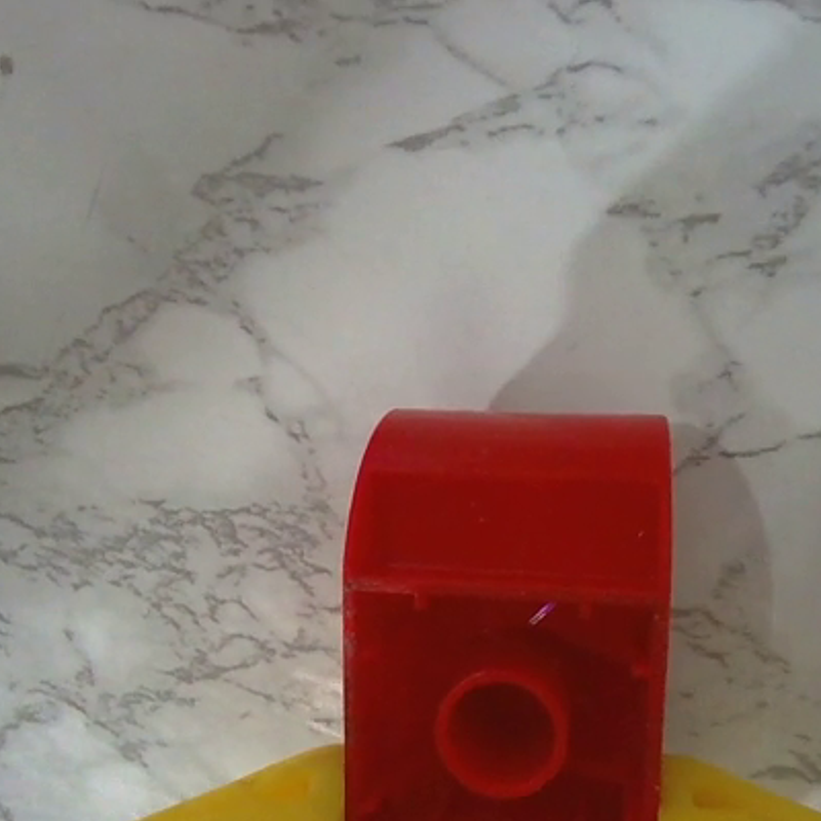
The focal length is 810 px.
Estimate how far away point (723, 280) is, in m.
0.094
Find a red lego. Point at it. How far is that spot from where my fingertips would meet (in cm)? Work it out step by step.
Where the fingertips would meet: pixel (501, 802), depth: about 9.3 cm
Red lego: pixel (507, 540), depth: about 7.9 cm
Ahead = object depth - fingertip depth = 7.9 - 9.3 = -1.4 cm
Right of the fingertips: about 0.1 cm
Down from the fingertips: about -3.1 cm
Straight-line distance = sqrt(ahead^2 + right^2 + down^2) = sqrt((-1.4)^2 + 0.1^2 + (-3.1)^2) = 3.4 cm
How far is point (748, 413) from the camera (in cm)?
9.5
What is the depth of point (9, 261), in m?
0.112
